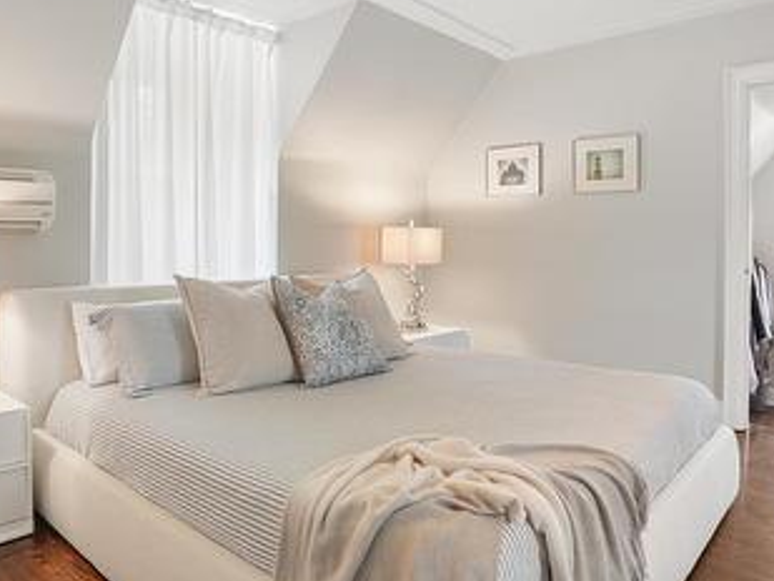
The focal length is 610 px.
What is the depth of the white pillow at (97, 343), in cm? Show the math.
Endpoints: (90, 302), (96, 386)
True size ≈ 35.4 cm
Size in the image = √((96 - 90)² + (386 - 302)²) = 84 px
Distance = focal length × true size / size in the image = 610 × 35.4 / 84 = 257.1 cm
